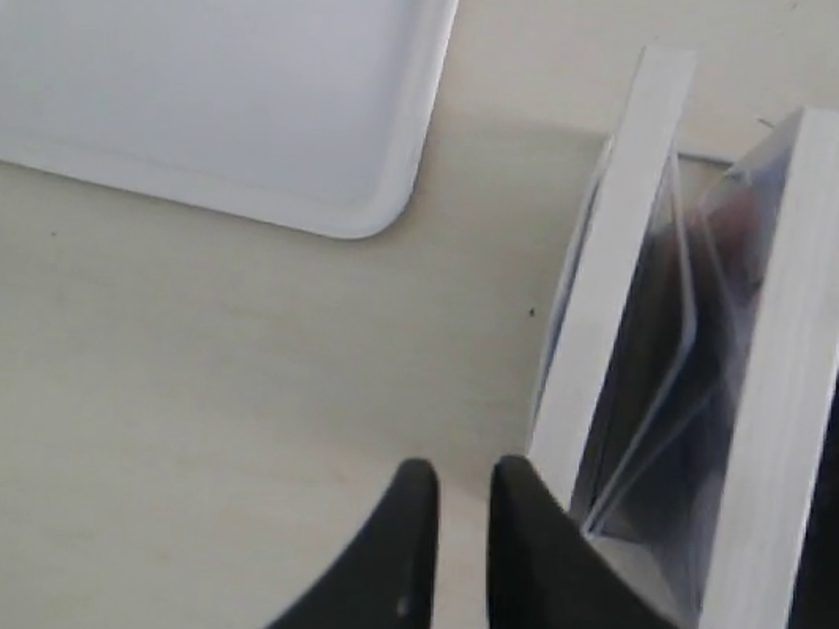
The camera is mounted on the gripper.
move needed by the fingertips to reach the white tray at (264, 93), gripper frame left 10cm, then up 4cm, then forward 31cm
